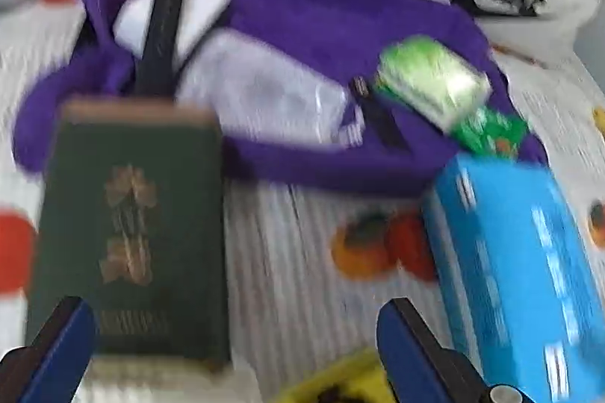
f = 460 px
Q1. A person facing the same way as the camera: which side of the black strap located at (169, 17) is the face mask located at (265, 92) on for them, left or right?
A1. Right.

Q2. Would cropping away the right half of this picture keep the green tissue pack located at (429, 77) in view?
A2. No.

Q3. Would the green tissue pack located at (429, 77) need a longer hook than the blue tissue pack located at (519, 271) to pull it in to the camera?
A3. Yes.

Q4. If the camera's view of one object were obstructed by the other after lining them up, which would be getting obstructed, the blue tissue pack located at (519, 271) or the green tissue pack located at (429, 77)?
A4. The green tissue pack.

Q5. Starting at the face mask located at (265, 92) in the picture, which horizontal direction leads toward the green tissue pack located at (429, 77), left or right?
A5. Right.

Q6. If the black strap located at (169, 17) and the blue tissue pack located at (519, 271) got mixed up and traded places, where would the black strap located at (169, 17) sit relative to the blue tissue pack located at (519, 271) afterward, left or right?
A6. Right.

